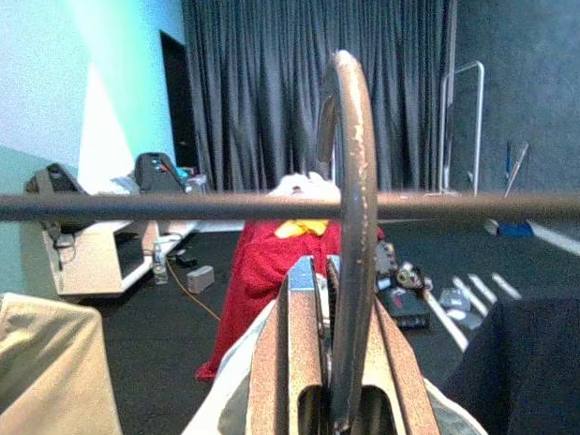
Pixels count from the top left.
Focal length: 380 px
[request] From this vantage point, how far off is the hook @ 350,230? Tell me briefly.
[reply] Its depth is about 5.5 cm.
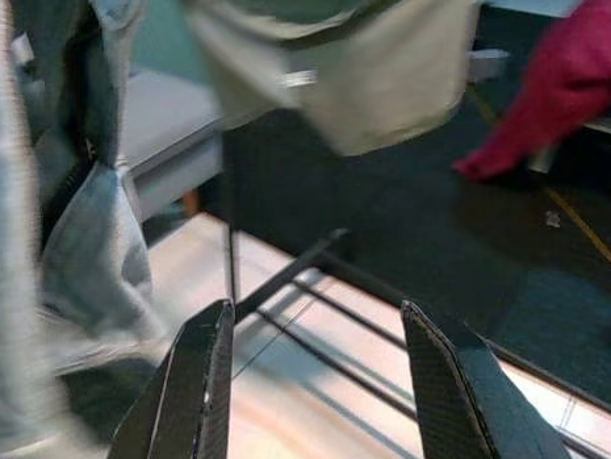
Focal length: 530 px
[request] From this vantage point, how far off is the spot at 118,447? Tell me briefly.
[reply] Its depth is about 7.2 cm.
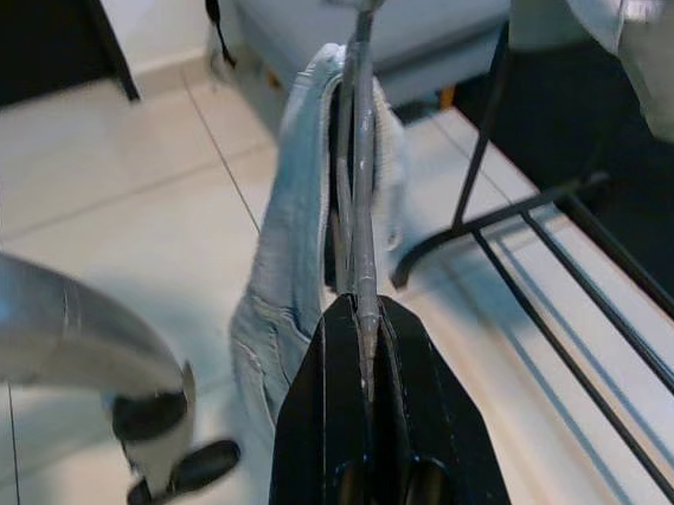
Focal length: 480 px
[request] From this vantage point, how far off is the spot at 360,421? Tell me briefly.
[reply] Its depth is about 6.8 cm.
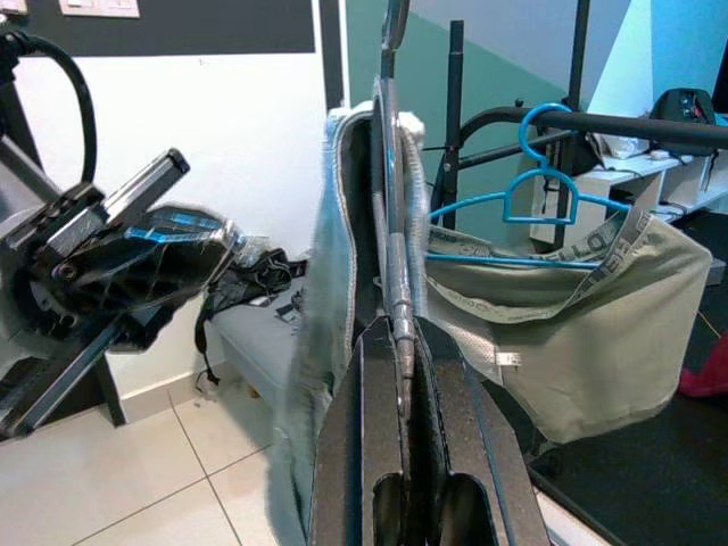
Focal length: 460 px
[request] From this vantage point, how far off is the khaki garment @ 568,284? Tell me briefly.
[reply] Its depth is about 49.4 cm.
